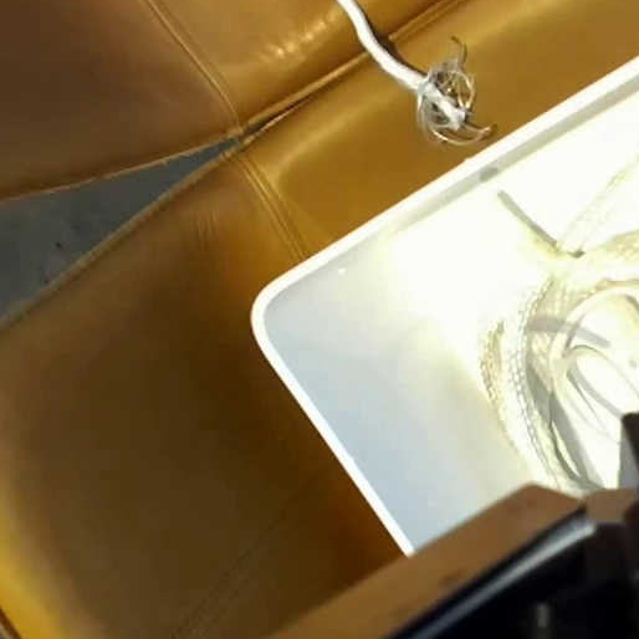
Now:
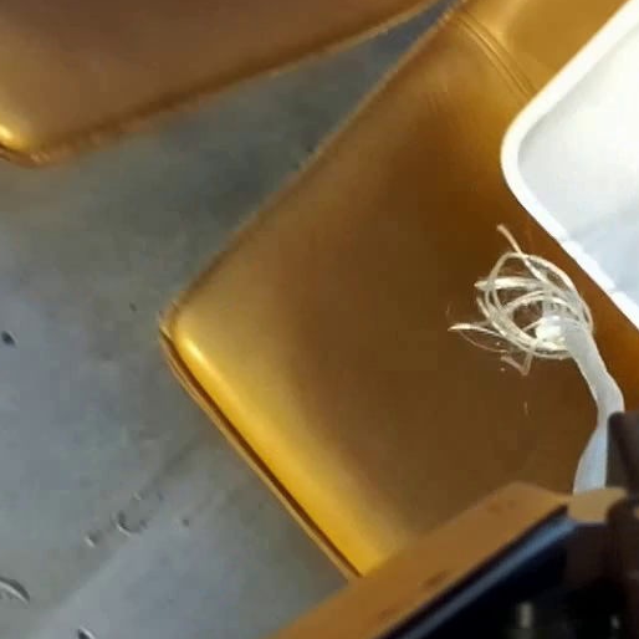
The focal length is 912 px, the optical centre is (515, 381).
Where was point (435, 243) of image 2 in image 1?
[180, 367]
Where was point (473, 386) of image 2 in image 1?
[193, 503]
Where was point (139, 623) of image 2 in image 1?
out of view
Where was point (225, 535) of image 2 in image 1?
out of view
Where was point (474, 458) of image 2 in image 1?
[183, 572]
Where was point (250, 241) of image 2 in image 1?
out of view
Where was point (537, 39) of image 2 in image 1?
[306, 191]
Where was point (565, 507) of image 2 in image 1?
on the gripper
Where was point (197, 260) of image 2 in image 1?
out of view
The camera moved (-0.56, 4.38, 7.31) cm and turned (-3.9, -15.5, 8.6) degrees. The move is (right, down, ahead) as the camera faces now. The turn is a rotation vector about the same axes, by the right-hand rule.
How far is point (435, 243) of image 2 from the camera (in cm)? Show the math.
Match in image 1: (180, 367)
Lens distortion: small
With the camera's turn undone = (180, 367) rotated by (3.9, 15.5, -8.6) degrees = (436, 337)
Shift in y = 337 - 243 = 94 px
Pixels from centre = 337 - 381 = -44 px
Depth = (focal length × move down - pixels from centre × move ahead) / shift = (912 × 4.38 - (-44) × 7.31) / 94 = (3994.56 - (-321.64)) / 94 = 4316.2 / 94 = 45.9 cm
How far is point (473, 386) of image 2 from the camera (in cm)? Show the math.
Match in image 1: (193, 503)
Lens distortion: small
With the camera's turn undone = (193, 503) rotated by (3.9, 15.5, -8.6) degrees = (468, 461)
Shift in y = 461 - 386 = 75 px
Pixels from centre = 461 - 381 = 80 px
Depth = (focal length × move down - pixels from centre × move ahead) / shift = (912 × 4.38 - 80 × 7.31) / 75 = (3994.56 - 584.8) / 75 = 3409.76 / 75 = 45.5 cm
